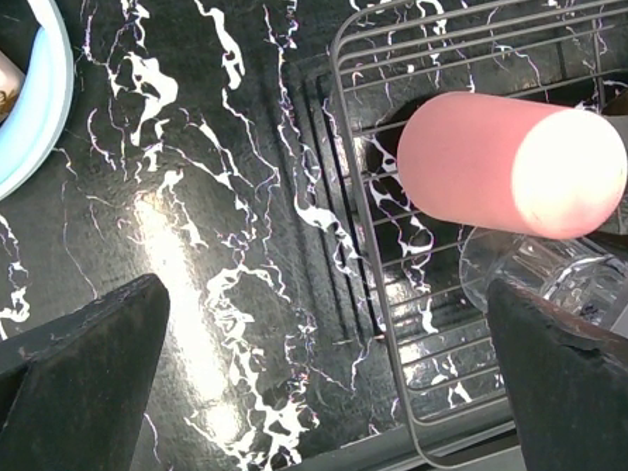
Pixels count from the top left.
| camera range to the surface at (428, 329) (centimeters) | 41.3 |
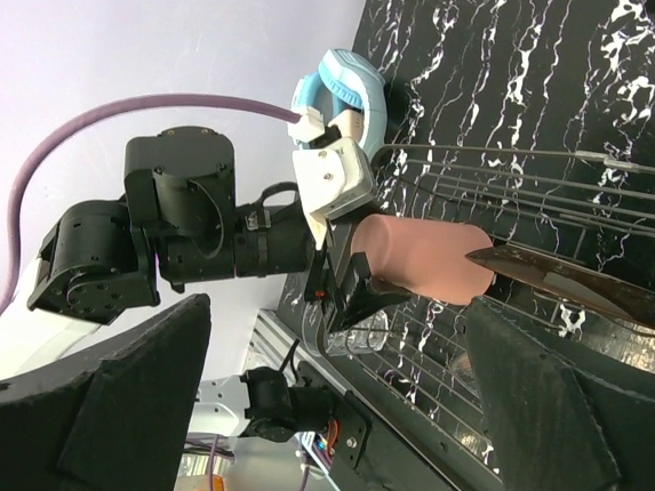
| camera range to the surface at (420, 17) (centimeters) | 66.6 |
